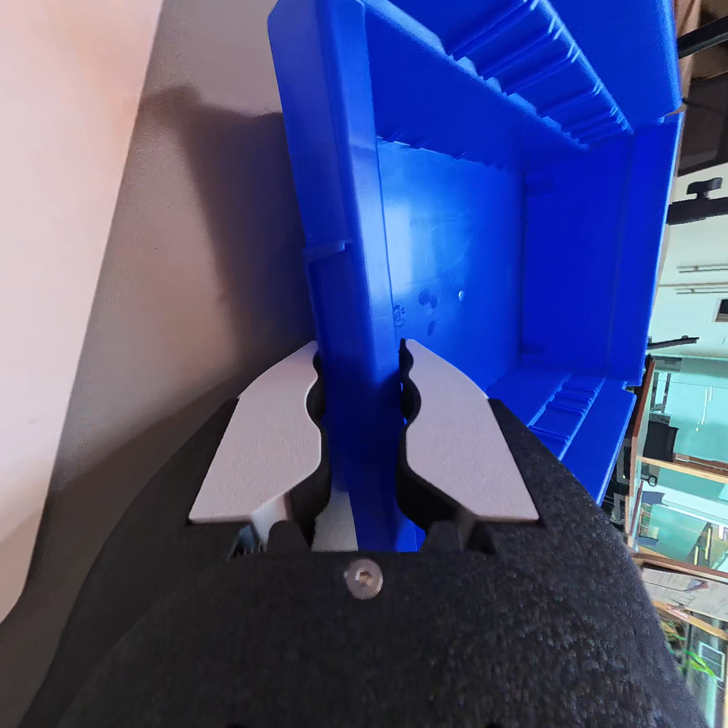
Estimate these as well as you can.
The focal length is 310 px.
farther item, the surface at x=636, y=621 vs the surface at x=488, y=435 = surface at x=488, y=435
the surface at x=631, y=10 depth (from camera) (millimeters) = 116
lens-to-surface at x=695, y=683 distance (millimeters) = 4117
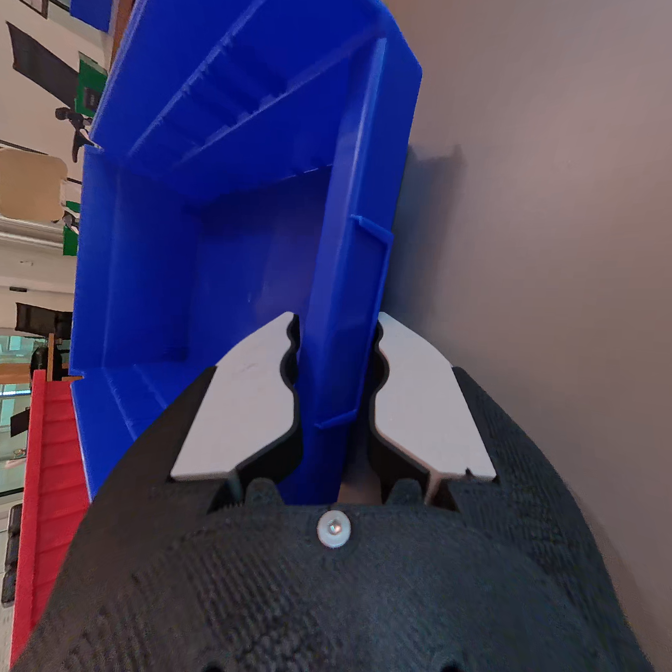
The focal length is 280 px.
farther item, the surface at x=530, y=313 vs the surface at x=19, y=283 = surface at x=19, y=283
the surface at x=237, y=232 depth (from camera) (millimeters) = 256
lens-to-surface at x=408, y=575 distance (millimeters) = 45
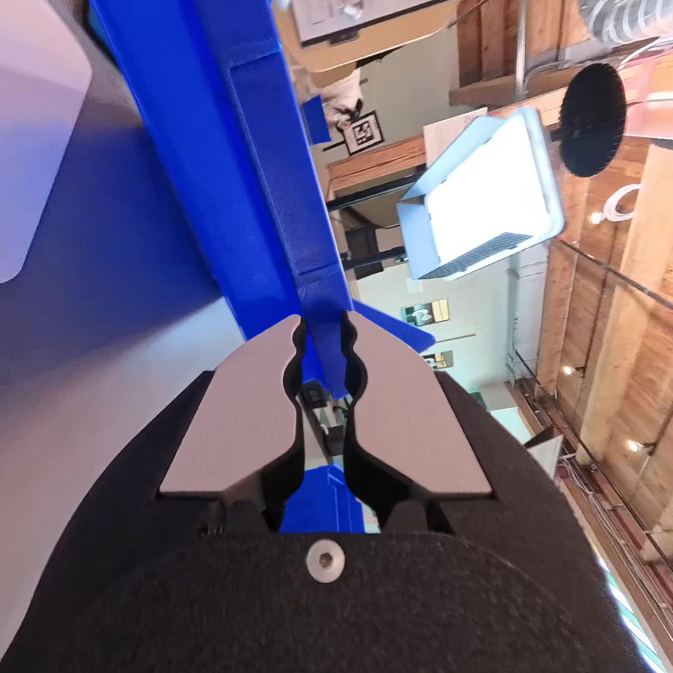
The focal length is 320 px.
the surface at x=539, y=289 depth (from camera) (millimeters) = 4970
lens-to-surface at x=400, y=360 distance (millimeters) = 100
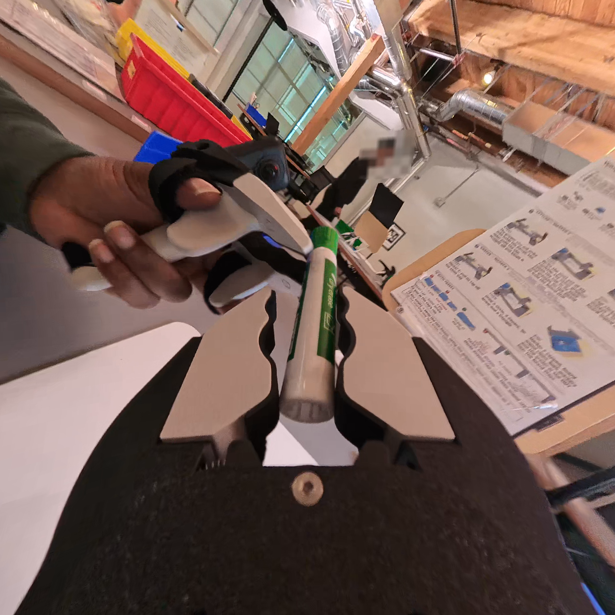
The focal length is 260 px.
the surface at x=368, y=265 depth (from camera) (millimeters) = 2441
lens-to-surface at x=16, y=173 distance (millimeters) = 158
